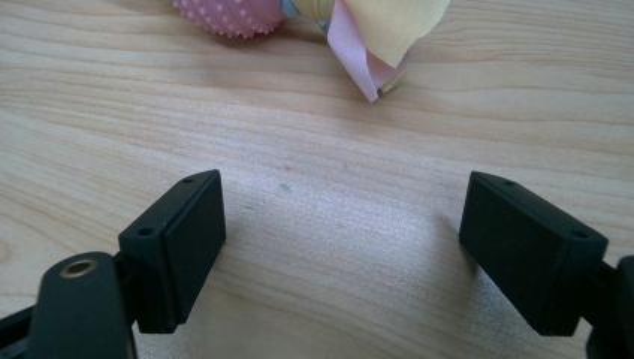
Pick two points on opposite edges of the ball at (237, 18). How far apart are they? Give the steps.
Real span: about 3.7 cm
Edge pixels: (189, 18), (284, 18)
Span in pixels = 284 - 189 = 95 px
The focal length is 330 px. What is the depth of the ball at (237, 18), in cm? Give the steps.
Depth = focal length * real span / span in pixels = 330 * 3.7 / 95 = 12.9 cm
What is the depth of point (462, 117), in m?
0.124
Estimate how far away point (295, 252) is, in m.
0.100
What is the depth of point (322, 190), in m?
0.109
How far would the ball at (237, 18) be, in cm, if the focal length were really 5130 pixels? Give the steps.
Depth = focal length * real span / span in pixels = 5130 * 3.7 / 95 = 199.8 cm
